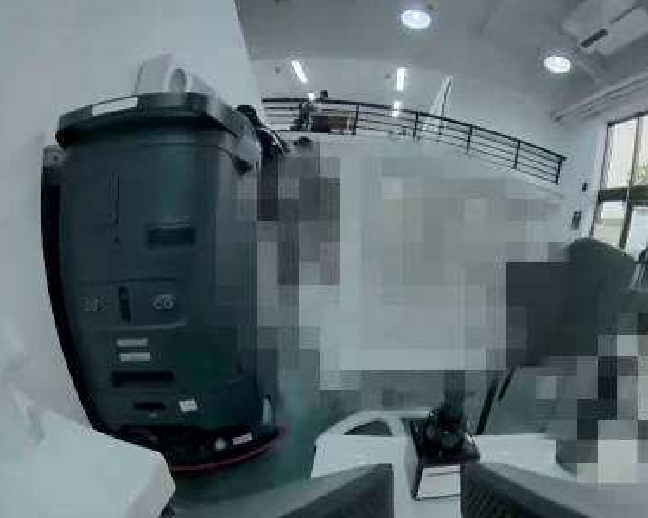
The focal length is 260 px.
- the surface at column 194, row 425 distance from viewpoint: 26.0 inches.
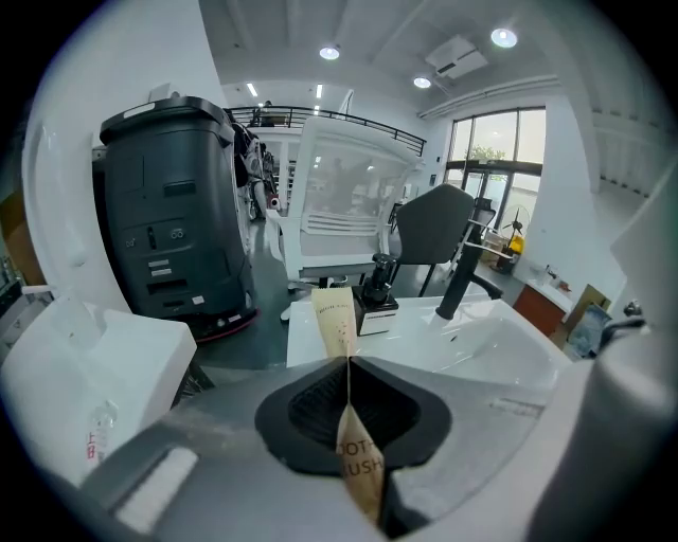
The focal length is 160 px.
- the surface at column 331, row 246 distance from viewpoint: 23.7 inches.
